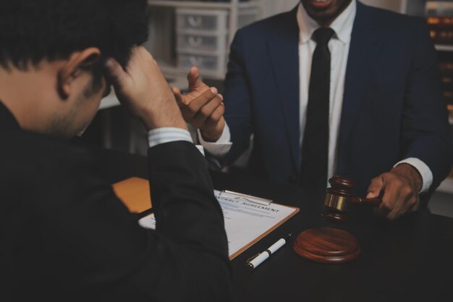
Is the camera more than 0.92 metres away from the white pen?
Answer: Yes.
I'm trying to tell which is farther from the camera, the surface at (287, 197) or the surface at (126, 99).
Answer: The surface at (287, 197).
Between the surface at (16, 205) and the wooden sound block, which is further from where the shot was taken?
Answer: The wooden sound block.
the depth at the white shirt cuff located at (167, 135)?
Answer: Roughly 1.20 metres.
